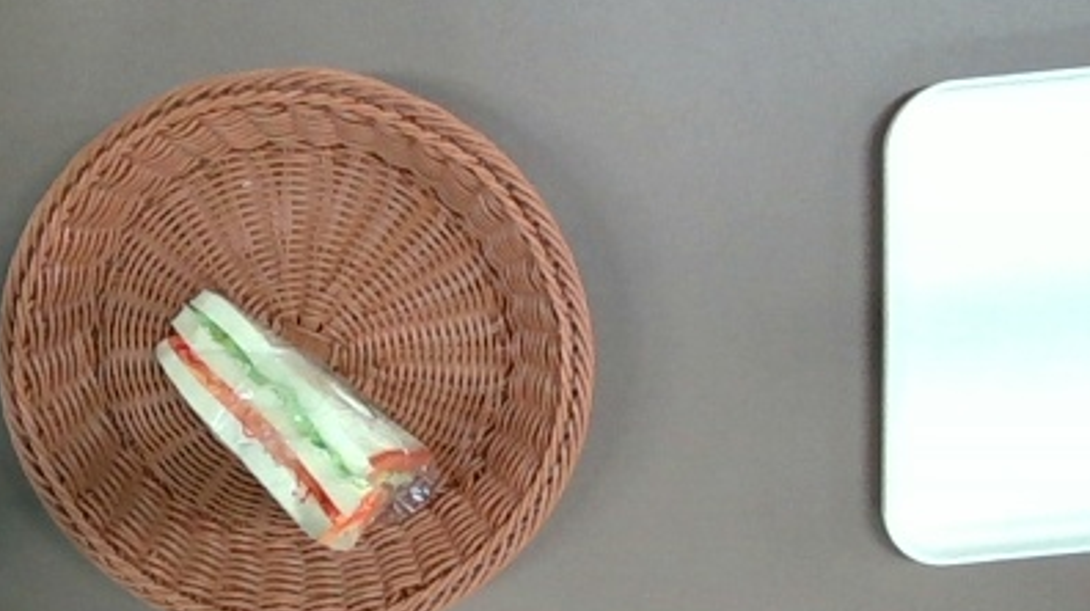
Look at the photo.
**Jaw opening for the sandwich seen at x=295, y=419, in cm? Return JSON.**
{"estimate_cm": 5.8}

